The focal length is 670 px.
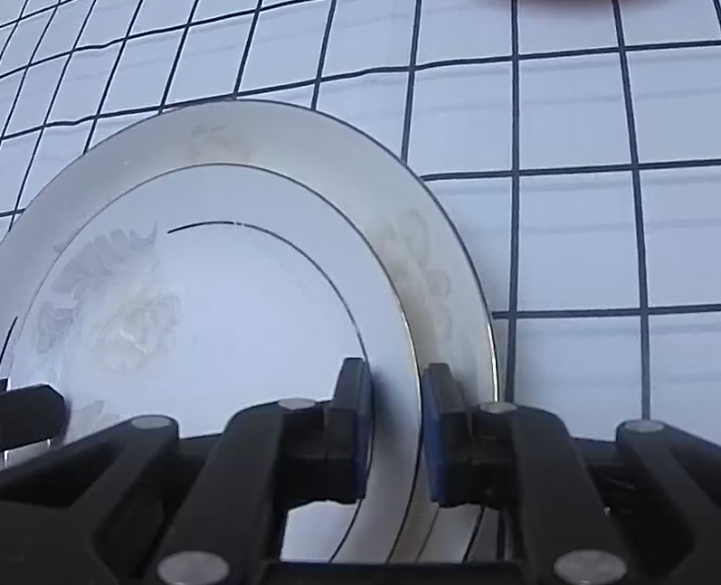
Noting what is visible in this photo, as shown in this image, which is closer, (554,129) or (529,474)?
(529,474)

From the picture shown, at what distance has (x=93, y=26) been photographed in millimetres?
327

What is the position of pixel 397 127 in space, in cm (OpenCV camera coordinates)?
(1.3, -5.8, 23.4)

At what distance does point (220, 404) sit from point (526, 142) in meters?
0.13

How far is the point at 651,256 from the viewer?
18.7 cm

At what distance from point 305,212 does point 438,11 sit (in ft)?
0.39

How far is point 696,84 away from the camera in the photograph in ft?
0.65

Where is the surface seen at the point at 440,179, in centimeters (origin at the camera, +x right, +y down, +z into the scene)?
(2.6, -3.8, 22.1)

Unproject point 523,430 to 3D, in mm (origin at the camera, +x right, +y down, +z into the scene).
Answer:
(23, 20, 93)

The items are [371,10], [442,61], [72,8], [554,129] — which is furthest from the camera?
[72,8]

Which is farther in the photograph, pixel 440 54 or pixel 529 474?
pixel 440 54

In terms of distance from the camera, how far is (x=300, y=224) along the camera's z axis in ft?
0.59

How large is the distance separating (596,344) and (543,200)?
50 mm

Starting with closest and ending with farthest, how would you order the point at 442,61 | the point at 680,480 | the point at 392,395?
the point at 680,480
the point at 392,395
the point at 442,61

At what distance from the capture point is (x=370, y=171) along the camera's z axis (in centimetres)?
17.1

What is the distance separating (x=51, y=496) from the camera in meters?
0.08

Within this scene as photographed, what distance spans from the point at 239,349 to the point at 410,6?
156mm

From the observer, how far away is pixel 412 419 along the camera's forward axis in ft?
0.49

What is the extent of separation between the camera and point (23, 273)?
214mm

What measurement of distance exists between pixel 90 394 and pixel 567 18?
210 mm

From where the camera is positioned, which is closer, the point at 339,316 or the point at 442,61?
the point at 339,316

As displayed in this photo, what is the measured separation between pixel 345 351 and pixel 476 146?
9.3 cm

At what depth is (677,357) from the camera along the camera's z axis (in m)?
0.17
